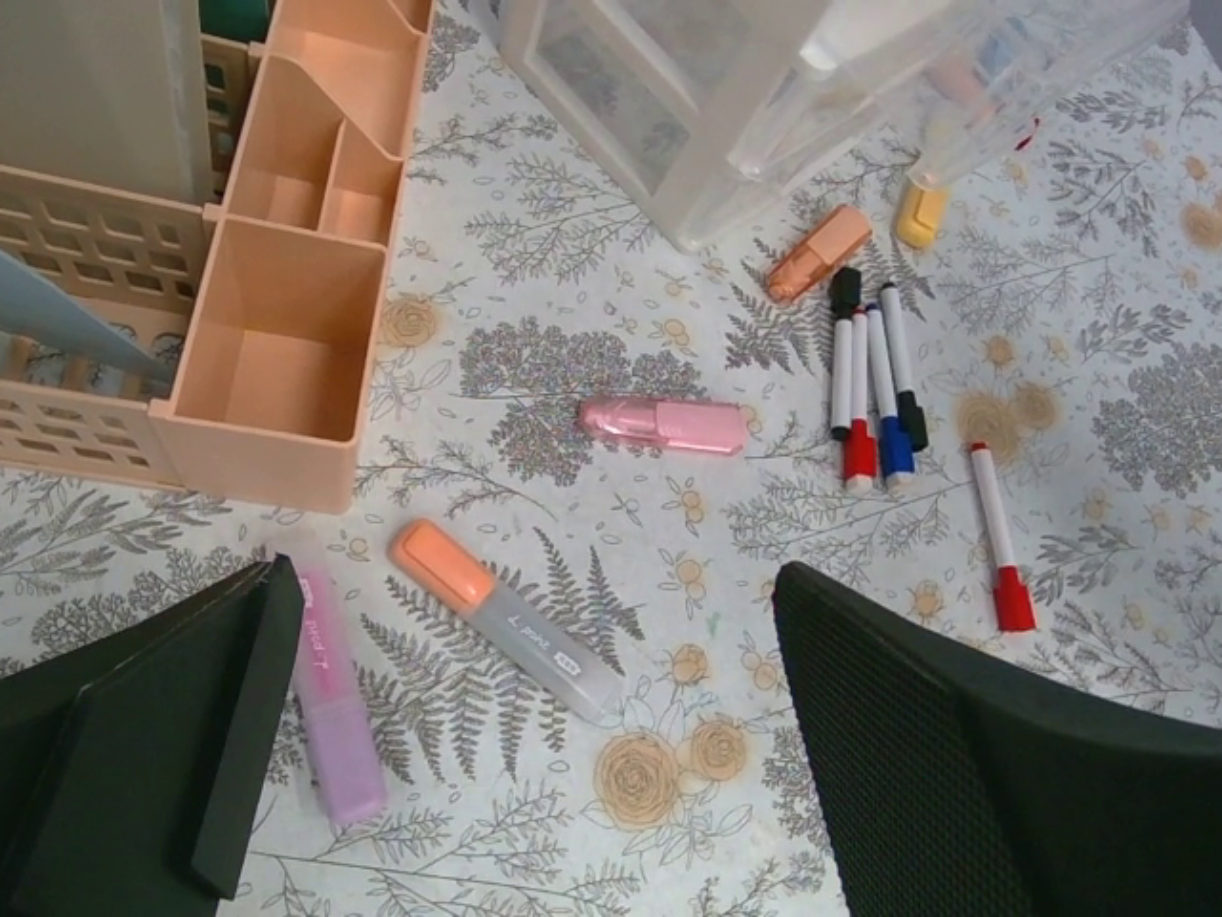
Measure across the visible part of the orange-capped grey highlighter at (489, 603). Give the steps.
Real span: about 11.8 cm
Opposite edges: (401, 531), (611, 705)
Span in pixels = sqrt((611 - 401)^2 + (705 - 531)^2) = 273 px
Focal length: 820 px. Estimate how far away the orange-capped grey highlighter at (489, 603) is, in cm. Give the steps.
Distance = focal length * real span / span in pixels = 820 * 11.8 / 273 = 35.4 cm
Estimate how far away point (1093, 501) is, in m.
0.47
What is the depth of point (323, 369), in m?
0.38
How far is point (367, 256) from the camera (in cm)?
31.8
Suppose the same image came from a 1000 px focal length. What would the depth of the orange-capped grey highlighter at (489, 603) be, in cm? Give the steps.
Distance = focal length * real span / span in pixels = 1000 * 11.8 / 273 = 43.2 cm
